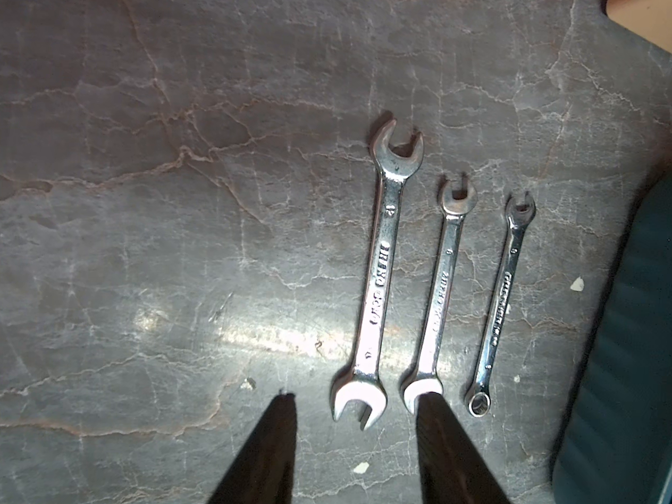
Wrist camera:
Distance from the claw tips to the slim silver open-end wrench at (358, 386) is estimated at 10.3 centimeters.
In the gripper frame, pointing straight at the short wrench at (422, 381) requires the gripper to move down.
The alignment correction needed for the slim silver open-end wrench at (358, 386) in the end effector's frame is 0.1 centimeters right and 7.8 centimeters down.
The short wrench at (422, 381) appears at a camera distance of 19.7 centimeters.
